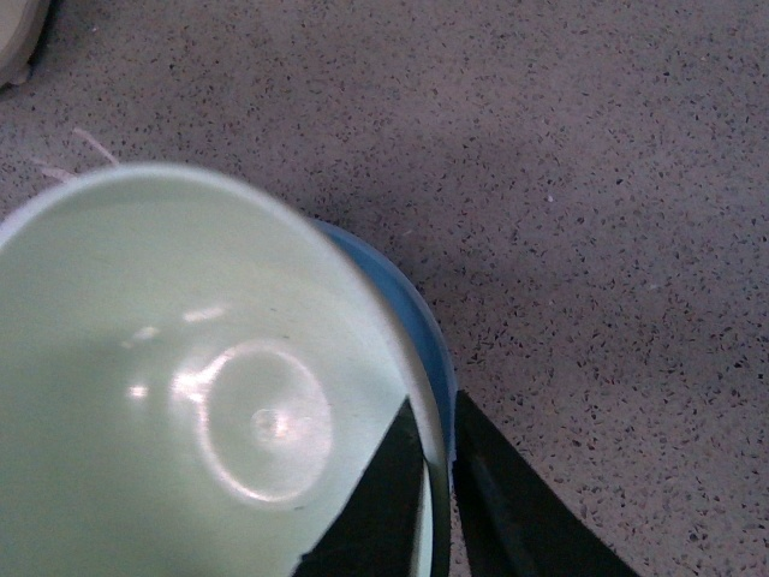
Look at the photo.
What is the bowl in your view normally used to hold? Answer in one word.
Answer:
Food
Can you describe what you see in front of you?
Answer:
A pale, greenish-white bowl sits at the lower left, with a blue rounded rim showing behind it and black gripper fingers at its edge. The surface below is grey and speckled. Part of an off-white object shows in the top left corner, and there are some thin pinkish strands near the bowl.
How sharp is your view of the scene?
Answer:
Somewhat soft and grainy
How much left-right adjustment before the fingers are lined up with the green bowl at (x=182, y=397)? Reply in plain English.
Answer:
2.9 inches to the left to line up with the green bowl at (x=182, y=397).
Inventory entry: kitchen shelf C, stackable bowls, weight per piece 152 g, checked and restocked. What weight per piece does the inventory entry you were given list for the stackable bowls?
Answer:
The entry lists a weight of 152 g per piece.
